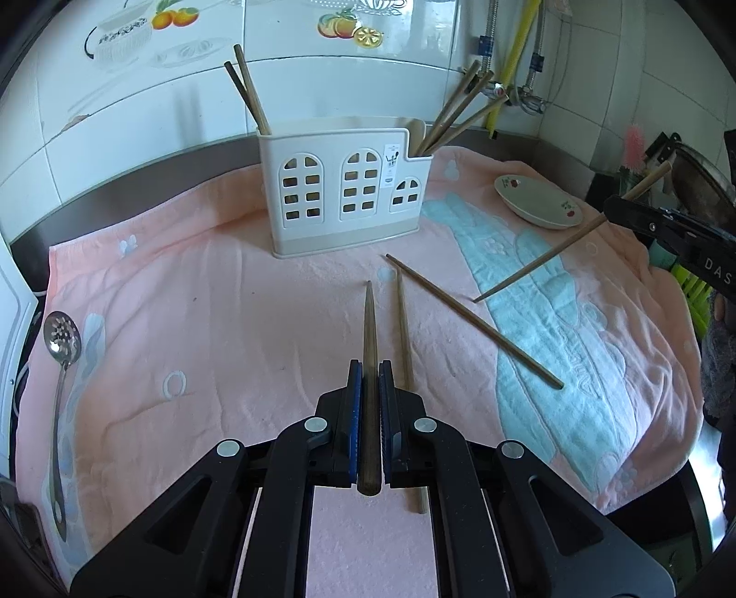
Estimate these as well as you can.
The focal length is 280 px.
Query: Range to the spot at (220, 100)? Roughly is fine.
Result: 27 cm
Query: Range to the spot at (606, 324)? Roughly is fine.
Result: 27 cm
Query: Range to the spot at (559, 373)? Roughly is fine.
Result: 23 cm
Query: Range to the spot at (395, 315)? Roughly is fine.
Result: 27 cm
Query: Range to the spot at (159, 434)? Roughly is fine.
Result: 16 cm
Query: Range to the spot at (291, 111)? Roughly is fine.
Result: 33 cm
